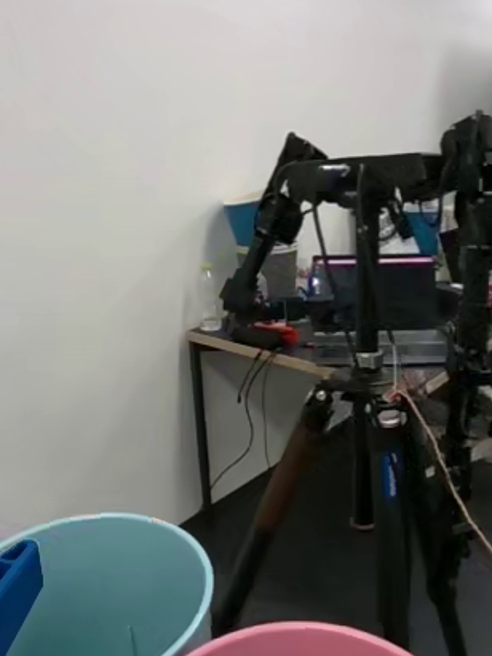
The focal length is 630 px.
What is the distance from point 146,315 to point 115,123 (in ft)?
1.724

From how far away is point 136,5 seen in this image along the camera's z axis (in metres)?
1.662

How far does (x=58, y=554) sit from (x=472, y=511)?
2017 millimetres

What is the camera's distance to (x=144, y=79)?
67.34 inches

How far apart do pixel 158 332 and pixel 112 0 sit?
2.872 ft

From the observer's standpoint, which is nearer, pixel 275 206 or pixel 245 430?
pixel 275 206

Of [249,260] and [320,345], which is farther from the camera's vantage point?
[320,345]

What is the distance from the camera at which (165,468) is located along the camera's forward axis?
2.035m

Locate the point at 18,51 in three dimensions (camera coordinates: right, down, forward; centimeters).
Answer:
(-50.7, -61.5, 145.9)

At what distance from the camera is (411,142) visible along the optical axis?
9.054 feet

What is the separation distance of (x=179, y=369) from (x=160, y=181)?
57.7 cm

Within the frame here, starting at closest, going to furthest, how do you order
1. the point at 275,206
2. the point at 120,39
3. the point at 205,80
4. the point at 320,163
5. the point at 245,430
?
the point at 320,163 < the point at 275,206 < the point at 120,39 < the point at 205,80 < the point at 245,430

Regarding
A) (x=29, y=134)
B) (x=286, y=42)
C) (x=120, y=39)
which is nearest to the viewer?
(x=29, y=134)

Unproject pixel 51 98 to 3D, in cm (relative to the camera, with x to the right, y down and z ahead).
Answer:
(-45.6, -54.0, 153.4)

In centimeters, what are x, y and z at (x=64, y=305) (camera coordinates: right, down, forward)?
(-46.8, -5.5, 165.2)

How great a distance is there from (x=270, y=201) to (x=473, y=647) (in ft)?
4.361

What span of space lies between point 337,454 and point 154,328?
1.111m

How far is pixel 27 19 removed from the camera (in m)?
1.464

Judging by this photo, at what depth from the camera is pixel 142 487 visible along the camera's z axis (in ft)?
6.486

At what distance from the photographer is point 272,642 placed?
328 millimetres

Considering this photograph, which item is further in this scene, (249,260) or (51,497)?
(51,497)

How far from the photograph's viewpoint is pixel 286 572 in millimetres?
1915

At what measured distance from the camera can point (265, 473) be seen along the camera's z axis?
241.0 cm
